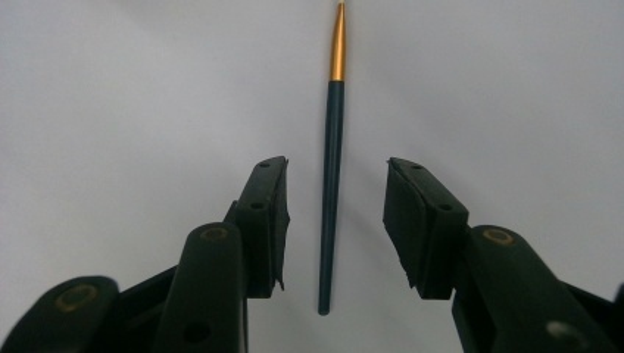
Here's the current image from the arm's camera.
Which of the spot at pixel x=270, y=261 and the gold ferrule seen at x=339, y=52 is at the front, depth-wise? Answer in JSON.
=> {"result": "spot at pixel x=270, y=261"}
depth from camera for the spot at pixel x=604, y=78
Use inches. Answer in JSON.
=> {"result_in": 6}
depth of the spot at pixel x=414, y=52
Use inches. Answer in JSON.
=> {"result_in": 6}
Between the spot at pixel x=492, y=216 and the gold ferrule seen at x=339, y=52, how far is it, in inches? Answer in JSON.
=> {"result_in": 4}
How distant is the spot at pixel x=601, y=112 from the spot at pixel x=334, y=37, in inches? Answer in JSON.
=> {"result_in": 5}
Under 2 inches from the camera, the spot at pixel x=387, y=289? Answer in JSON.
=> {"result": false}
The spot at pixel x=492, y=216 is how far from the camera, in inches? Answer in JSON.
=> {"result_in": 6}
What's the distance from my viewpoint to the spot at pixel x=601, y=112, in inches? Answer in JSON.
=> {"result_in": 6}
